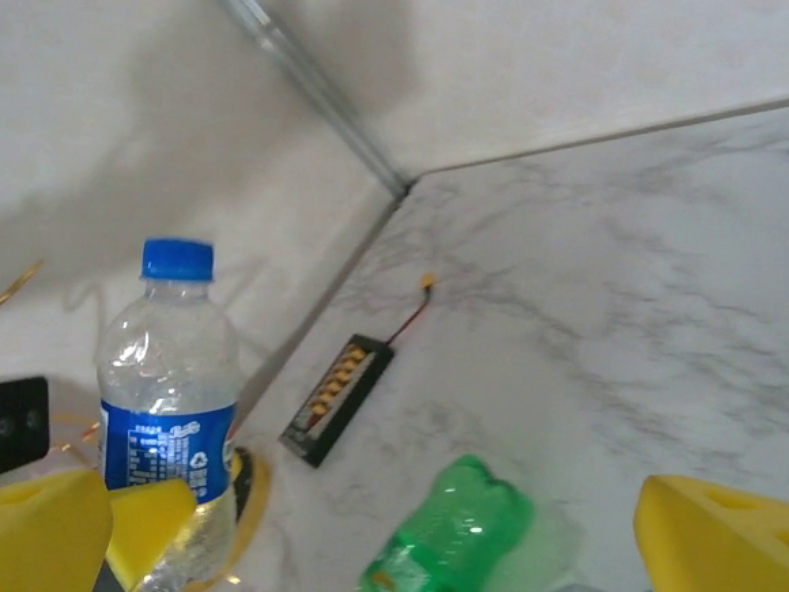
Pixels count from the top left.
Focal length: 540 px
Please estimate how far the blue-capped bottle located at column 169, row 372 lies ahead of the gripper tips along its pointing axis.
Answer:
Around 0.117m to go.
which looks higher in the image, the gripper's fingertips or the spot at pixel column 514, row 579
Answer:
In the image, the gripper's fingertips appear higher than the spot at pixel column 514, row 579.
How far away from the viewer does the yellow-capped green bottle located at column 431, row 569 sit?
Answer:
The yellow-capped green bottle located at column 431, row 569 sits about 0.300m away.
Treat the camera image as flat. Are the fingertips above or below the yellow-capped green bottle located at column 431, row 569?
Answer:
In the camera image, the fingertips are above the yellow-capped green bottle located at column 431, row 569.
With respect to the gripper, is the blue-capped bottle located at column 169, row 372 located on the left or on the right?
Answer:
Should be left.
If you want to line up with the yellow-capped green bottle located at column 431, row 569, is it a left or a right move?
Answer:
That's right.
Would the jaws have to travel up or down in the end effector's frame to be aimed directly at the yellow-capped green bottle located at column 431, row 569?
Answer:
For pointing at the yellow-capped green bottle located at column 431, row 569, the required vertical shift in the gripper's frame is down.
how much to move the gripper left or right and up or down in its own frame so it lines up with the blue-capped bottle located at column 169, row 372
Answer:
To line the gripper up with the blue-capped bottle located at column 169, row 372 in its own frame, it should move 0.085m left and 0.050m down.
